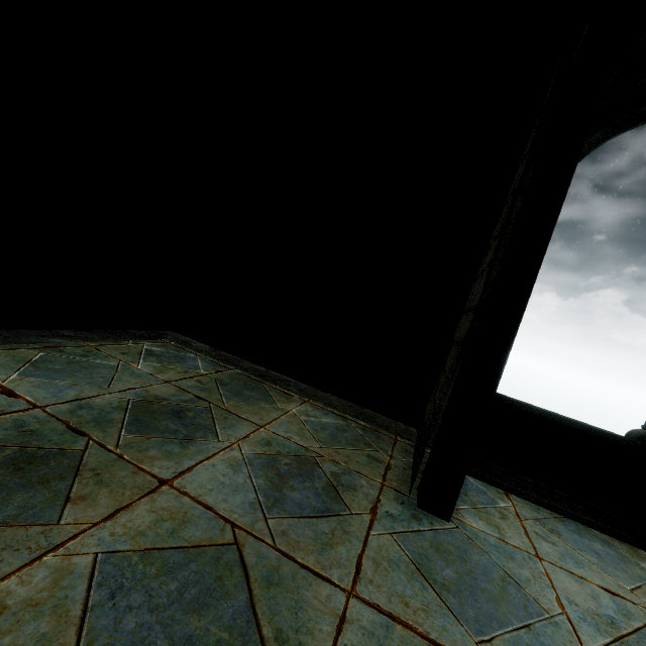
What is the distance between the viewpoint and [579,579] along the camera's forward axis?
7.49 ft

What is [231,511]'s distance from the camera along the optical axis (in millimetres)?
1908

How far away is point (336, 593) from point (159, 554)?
86 centimetres

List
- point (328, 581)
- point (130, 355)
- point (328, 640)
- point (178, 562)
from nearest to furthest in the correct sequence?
point (328, 640) → point (178, 562) → point (328, 581) → point (130, 355)

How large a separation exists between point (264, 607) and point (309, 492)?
3.05 ft

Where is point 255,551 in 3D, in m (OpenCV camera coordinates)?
(-0.35, 1.19, 1.68)

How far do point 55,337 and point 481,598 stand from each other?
14.7 feet

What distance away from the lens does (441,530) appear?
2357 millimetres

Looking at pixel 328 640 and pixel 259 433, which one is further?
pixel 259 433

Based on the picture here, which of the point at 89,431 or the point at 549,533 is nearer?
the point at 89,431

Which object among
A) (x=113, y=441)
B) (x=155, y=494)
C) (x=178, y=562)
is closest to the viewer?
(x=178, y=562)

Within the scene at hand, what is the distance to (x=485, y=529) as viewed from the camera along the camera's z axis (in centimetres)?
255

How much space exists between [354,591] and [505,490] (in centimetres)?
251

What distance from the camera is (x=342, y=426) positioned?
12.4ft

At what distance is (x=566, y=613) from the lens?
75.8 inches

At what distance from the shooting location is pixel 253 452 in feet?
8.59

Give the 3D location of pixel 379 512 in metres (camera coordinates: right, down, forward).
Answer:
(0.41, 1.37, 2.34)

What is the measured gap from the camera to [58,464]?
6.07 ft

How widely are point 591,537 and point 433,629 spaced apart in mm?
2444

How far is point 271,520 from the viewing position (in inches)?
76.1

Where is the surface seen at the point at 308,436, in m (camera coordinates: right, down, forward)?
(-0.15, 1.13, 3.22)

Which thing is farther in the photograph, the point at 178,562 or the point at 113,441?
the point at 113,441

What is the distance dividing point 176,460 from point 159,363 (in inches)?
81.0
